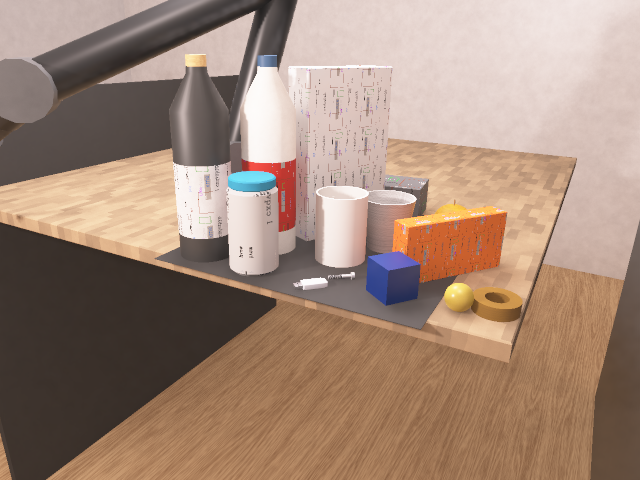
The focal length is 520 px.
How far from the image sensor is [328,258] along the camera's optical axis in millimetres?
813

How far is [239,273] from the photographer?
774 mm

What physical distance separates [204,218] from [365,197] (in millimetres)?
250

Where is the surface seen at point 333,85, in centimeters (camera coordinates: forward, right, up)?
(85.2, 2.2, 25.5)

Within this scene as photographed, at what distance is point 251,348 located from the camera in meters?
2.156

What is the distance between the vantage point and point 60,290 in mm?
1420

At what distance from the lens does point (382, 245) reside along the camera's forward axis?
34.07 inches

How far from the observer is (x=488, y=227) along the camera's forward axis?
78.9 cm

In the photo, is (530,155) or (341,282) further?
(530,155)

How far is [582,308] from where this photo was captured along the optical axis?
8.353 feet

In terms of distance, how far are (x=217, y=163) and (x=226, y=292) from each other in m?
1.402

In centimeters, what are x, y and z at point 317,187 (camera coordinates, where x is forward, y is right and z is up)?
(89.5, -0.4, 9.1)

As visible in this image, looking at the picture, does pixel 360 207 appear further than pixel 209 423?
No

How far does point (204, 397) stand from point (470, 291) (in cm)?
142.1

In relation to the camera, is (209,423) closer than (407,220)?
No

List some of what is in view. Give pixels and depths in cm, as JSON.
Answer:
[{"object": "box", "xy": [452, 241], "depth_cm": 76.5}]

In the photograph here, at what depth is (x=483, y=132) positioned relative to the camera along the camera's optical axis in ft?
9.899

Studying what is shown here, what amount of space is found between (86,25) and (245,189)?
3918mm
